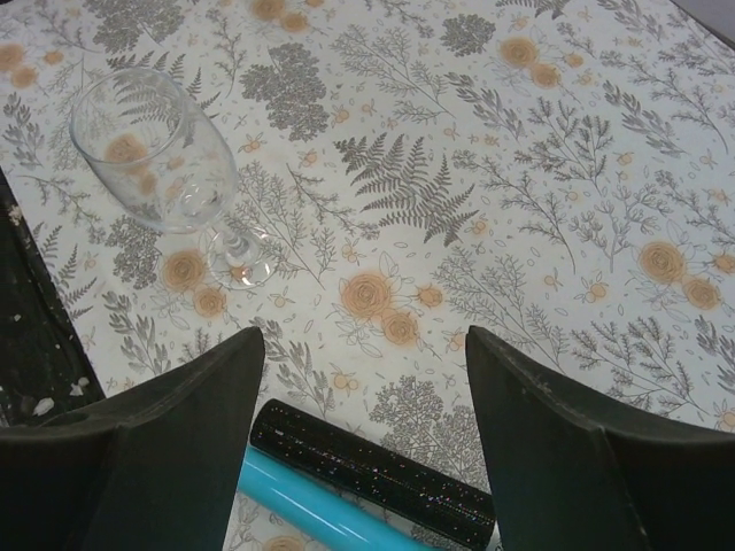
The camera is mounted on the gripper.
How far does the surface at column 695, row 180 sit from the surface at column 517, row 340? Roughly is fine. Answer in a sentence.
=> From the surface at column 517, row 340 to the surface at column 695, row 180 it is 9 inches.
Which has the larger distance to the camera, the surface at column 517, row 340 or the surface at column 140, row 459? Answer in a sentence.
=> Of the surface at column 517, row 340 and the surface at column 140, row 459, the one farther from the camera is the surface at column 517, row 340.
how far apart the surface at column 140, row 459 and the surface at column 90, row 47
Roughly is fine. Answer in a sentence.
=> The real-world distance between the surface at column 140, row 459 and the surface at column 90, row 47 is approximately 24 inches.
Depth ordering question: the surface at column 159, row 530 in front of the surface at column 90, row 47 relative to the camera? Answer yes or no.
=> yes
